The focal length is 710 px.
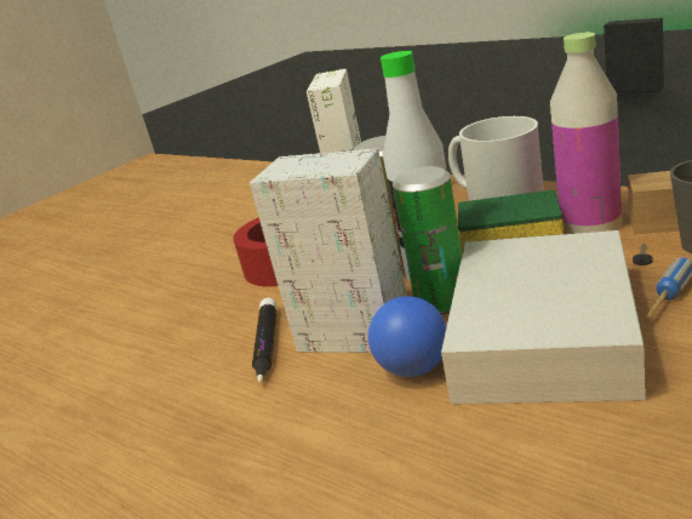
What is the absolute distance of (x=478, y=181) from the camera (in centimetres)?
81.3

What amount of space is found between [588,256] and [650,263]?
105 millimetres

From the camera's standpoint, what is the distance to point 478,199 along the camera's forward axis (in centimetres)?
82.7

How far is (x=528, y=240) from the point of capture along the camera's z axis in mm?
664

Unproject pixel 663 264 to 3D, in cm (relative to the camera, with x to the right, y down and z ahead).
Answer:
(30.7, 0.5, 67.1)

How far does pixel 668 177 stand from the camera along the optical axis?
731 mm

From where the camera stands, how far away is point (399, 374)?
0.58 metres

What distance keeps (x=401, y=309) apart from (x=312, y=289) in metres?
0.10

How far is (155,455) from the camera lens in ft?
1.90

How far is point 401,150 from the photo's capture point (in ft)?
2.21

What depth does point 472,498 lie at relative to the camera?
46.4 centimetres

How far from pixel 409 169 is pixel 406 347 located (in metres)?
0.20

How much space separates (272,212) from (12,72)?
0.86 metres

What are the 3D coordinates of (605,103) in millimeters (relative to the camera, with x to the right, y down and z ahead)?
(257, -154, 688)

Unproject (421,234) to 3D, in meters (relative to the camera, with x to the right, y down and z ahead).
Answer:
(0.068, -0.022, 0.637)

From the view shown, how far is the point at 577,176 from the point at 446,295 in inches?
7.81

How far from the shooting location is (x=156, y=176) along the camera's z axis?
1303 millimetres
